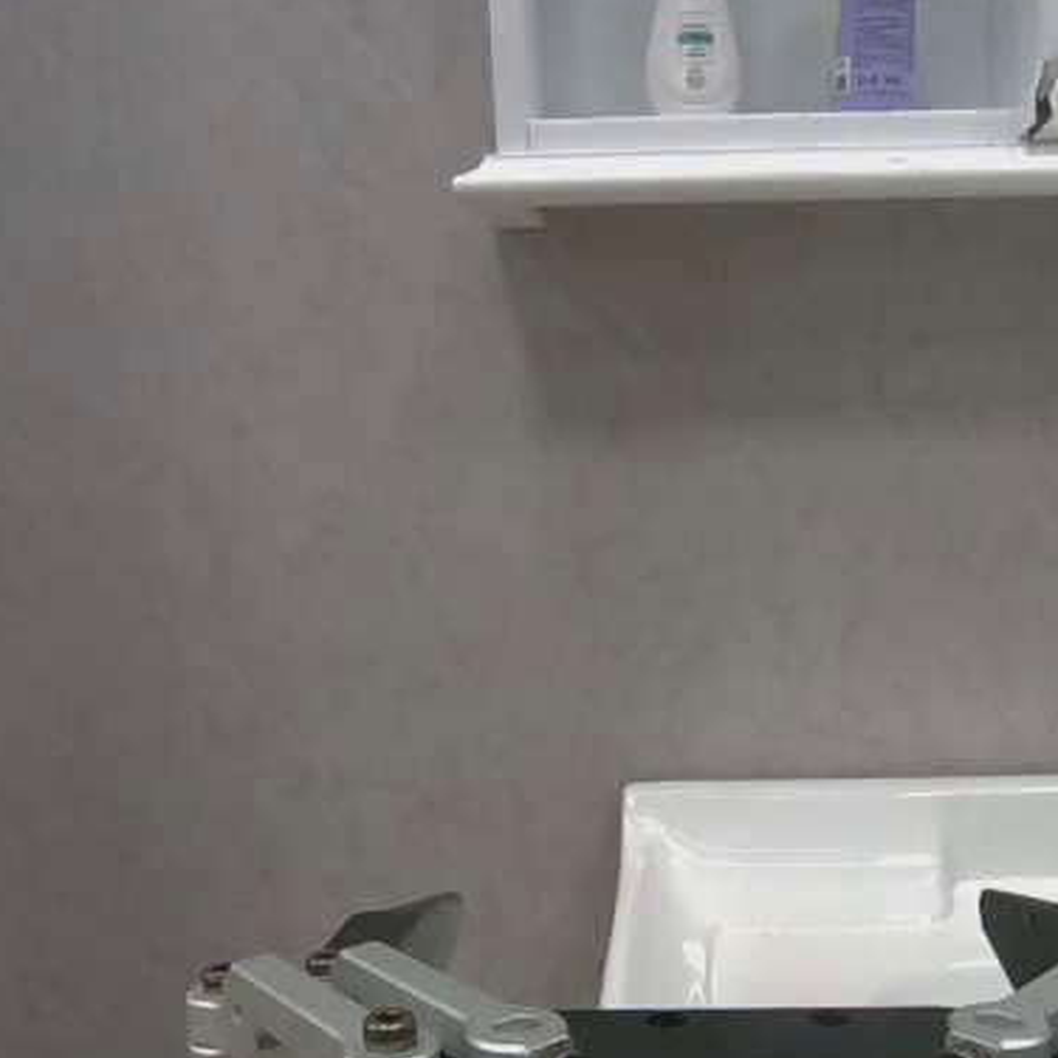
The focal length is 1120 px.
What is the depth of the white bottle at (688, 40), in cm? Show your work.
Physical size ≈ 4.3 cm
Opposite edges: (653, 40), (734, 40)
Size in pixels = 734 - 653 = 81 px
Distance = focal length * physical size / size in pixels = 1120 * 4.3 / 81 = 59.5 cm
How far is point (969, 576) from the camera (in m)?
0.740
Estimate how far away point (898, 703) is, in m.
0.765
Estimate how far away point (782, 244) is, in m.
0.687
